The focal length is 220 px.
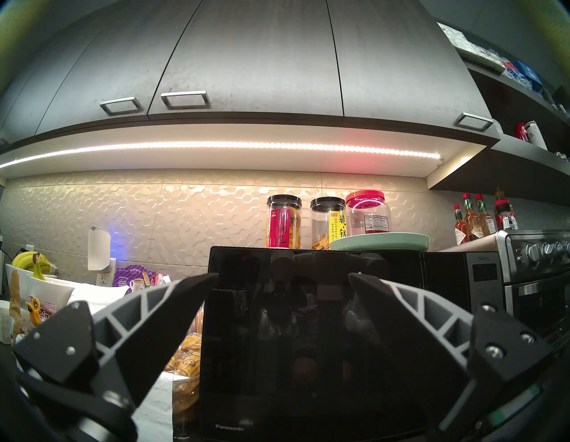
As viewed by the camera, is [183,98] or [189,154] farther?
[189,154]

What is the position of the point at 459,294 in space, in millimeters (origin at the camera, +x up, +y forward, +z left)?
(-122, 312, -287)

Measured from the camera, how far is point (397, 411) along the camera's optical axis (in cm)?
26.2

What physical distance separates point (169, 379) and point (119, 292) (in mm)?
391

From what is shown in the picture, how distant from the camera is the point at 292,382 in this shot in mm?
277

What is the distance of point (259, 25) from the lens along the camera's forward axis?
1.837 feet

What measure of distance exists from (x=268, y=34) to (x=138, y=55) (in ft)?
1.297

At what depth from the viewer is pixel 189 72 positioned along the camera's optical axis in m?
0.501

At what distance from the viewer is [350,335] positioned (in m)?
0.296

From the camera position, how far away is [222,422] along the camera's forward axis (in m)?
0.257

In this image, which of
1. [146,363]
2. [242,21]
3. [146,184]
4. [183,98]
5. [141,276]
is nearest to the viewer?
[146,363]

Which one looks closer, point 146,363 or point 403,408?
point 146,363

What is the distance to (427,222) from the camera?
0.762m

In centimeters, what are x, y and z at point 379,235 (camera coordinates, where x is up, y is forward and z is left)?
(-2.4, 32.1, -14.6)

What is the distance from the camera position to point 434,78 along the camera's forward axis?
51.3 centimetres

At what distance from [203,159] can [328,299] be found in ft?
2.122

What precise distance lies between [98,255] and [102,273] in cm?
8.9

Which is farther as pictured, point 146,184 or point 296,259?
point 146,184

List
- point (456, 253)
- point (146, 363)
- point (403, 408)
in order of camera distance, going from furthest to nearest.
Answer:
1. point (456, 253)
2. point (403, 408)
3. point (146, 363)

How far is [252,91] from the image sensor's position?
0.482m

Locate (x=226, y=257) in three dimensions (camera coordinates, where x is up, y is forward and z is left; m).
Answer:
(-0.057, 0.322, 0.085)

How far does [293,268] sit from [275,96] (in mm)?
390

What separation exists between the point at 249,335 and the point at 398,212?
2.292 ft
